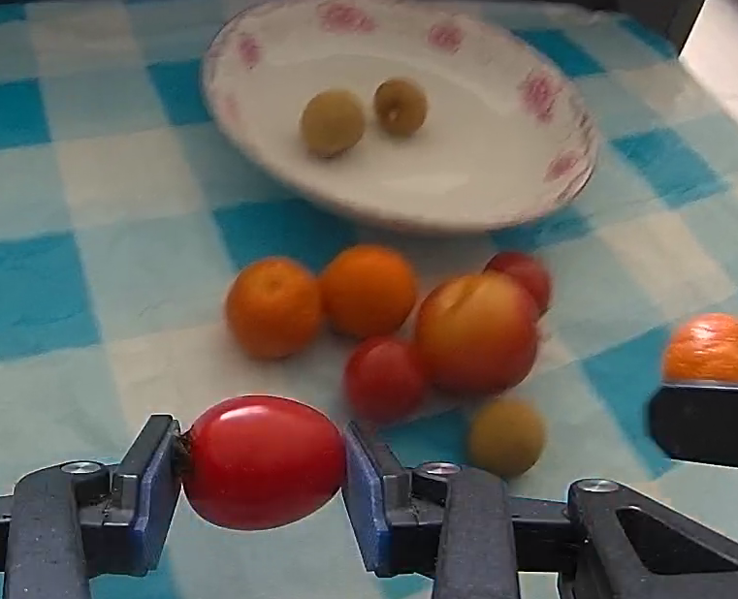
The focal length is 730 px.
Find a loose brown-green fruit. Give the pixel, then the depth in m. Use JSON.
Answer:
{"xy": [506, 436], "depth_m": 0.226}

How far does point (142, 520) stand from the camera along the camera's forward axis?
10.2cm

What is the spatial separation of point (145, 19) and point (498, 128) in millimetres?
200

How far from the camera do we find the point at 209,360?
239 mm

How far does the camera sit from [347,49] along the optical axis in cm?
36.5

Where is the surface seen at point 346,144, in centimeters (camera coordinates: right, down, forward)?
(-0.9, -6.7, 30.8)

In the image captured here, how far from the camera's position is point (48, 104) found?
30.6 centimetres

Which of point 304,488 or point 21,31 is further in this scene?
point 21,31

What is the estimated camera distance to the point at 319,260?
0.923ft

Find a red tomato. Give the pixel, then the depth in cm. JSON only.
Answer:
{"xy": [264, 463], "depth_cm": 13.5}

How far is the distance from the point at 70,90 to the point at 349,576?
25.5cm

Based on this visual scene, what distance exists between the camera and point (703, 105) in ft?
1.385

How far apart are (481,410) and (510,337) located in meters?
0.026

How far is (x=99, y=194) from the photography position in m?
0.277

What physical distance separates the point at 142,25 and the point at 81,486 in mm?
327

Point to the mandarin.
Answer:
[720,352]

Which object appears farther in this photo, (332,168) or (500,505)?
(332,168)

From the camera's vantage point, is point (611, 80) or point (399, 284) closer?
point (399, 284)

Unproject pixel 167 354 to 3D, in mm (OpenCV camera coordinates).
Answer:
(-67, 19, 237)

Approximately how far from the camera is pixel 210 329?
248mm
